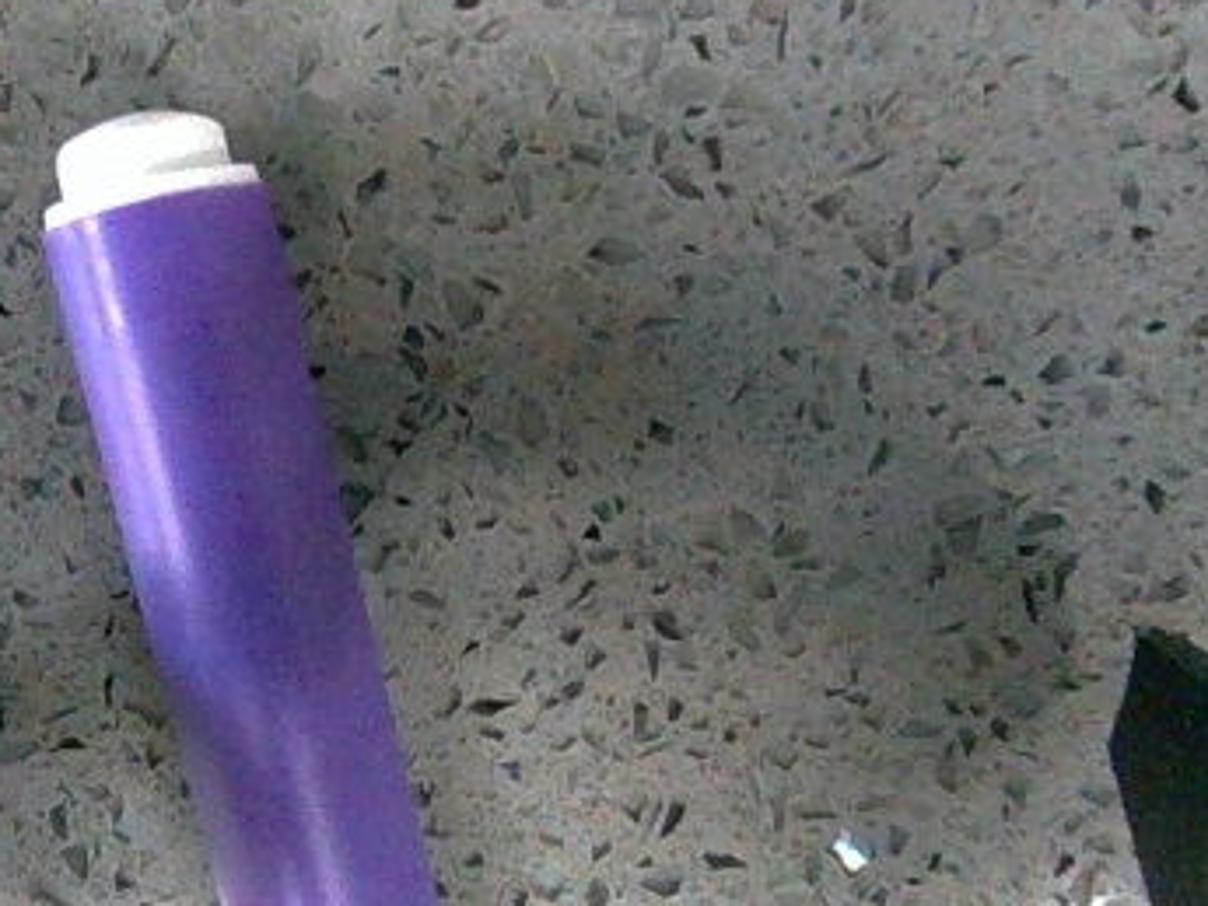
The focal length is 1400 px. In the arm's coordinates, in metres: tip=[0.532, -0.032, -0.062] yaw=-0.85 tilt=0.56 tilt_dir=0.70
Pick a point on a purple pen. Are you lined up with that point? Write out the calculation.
Purple pen: at (166, 250)
Spot straight below the gripper: (524, 677)
Offset right in the picture: about -0.025 m
Offset up in the picture: about 0.030 m
Picture right, in the arm's axes = (cos(yaw), sin(yaw)) = (cos(-0.85), sin(-0.85)) = (0.660, -0.751)
Picture up, in the arm's axes = (-sin(yaw), cos(yaw)) = (0.751, 0.660)
Move = offset right * picture right + offset up * picture up = -0.025 * (0.660, -0.751) + 0.030 * (0.751, 0.660) = (0.006, 0.039) m
Target = tip + move = (0.532, -0.032) + (0.006, 0.039) = (0.538, 0.007) m
Length of the move = sqrt(0.006^2 + 0.039^2) = 0.039 m
Lined up (within 0.02 m)? 0.039 >= 0.02, so no
